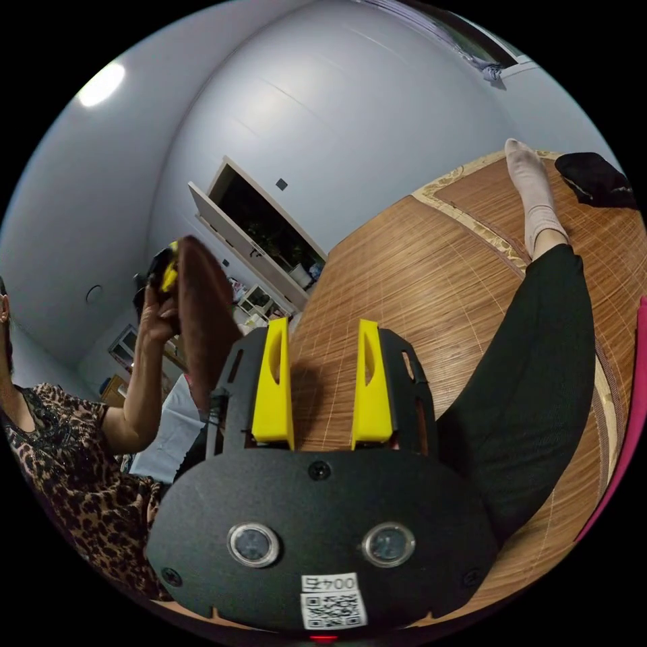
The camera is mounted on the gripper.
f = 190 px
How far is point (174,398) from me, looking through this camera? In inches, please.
roughly 51.4 in
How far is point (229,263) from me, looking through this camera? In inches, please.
roughly 125.5 in
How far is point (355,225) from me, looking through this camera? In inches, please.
roughly 86.6 in
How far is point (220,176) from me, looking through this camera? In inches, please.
roughly 79.3 in
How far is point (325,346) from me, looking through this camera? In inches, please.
roughly 27.2 in
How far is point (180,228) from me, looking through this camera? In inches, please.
roughly 109.3 in
